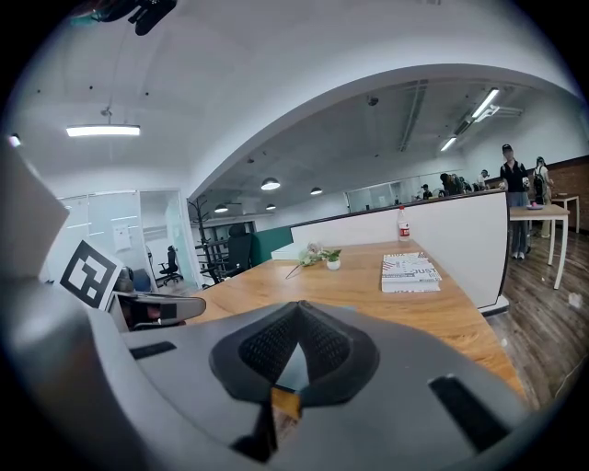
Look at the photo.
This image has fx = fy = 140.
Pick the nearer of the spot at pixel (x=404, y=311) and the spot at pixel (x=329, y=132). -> The spot at pixel (x=404, y=311)
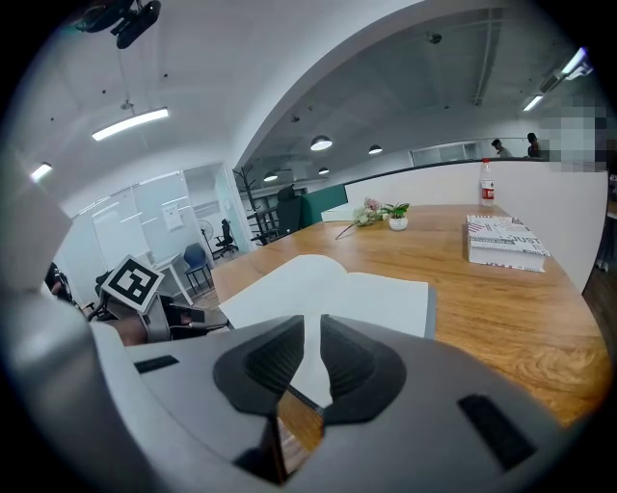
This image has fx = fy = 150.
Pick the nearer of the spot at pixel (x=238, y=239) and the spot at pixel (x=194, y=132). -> The spot at pixel (x=194, y=132)
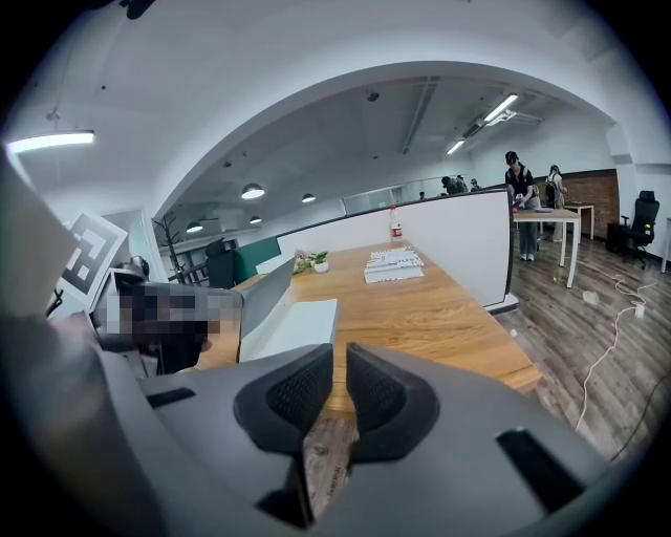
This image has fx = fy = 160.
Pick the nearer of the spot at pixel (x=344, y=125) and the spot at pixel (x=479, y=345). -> The spot at pixel (x=479, y=345)
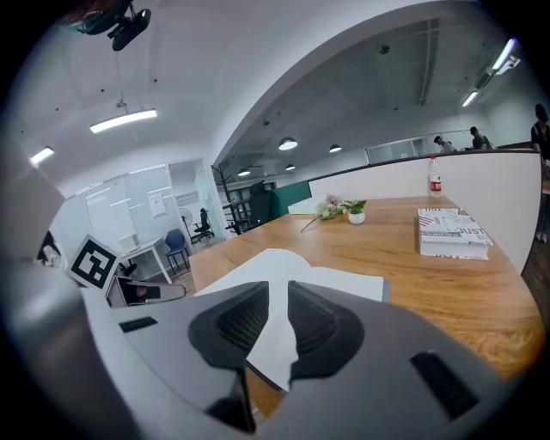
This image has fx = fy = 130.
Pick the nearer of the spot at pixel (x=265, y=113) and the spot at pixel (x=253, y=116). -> The spot at pixel (x=253, y=116)
